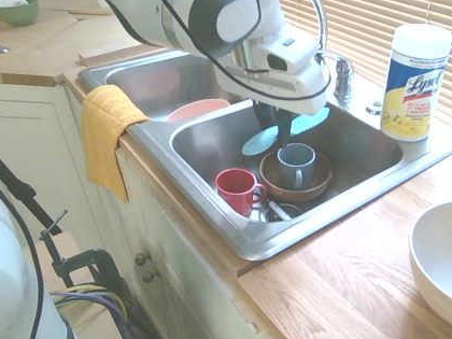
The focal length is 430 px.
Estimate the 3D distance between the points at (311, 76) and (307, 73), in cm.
0.8
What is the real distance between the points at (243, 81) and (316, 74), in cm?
13.1
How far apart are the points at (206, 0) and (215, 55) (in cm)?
6.4
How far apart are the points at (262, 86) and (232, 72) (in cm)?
6.2
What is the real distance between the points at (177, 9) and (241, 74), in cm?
20.0
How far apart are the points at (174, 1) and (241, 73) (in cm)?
19.9
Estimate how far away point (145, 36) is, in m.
0.540
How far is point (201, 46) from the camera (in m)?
0.493
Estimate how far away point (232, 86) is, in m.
0.701
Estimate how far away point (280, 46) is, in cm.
58.3
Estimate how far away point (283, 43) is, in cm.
58.7
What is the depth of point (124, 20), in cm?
54.1
